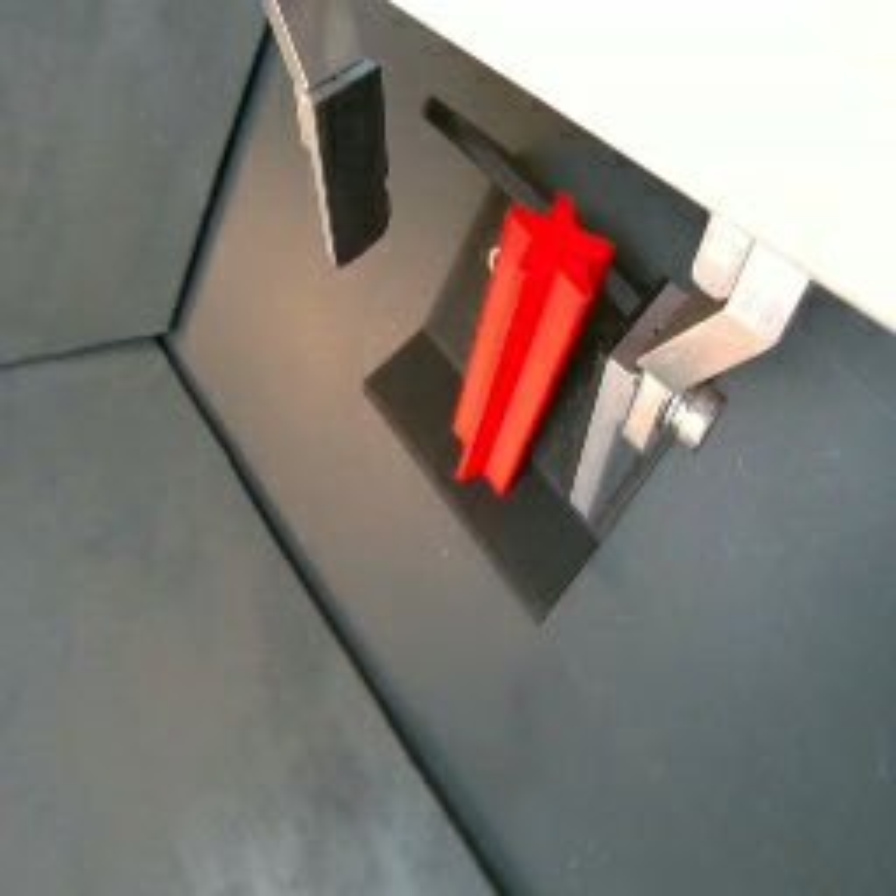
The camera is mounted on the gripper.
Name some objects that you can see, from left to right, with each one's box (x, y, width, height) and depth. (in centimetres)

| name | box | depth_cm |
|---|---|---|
| black plastic holder | [364, 98, 287, 522] | 24.4 |
| red star-shaped block | [455, 196, 157, 298] | 16.9 |

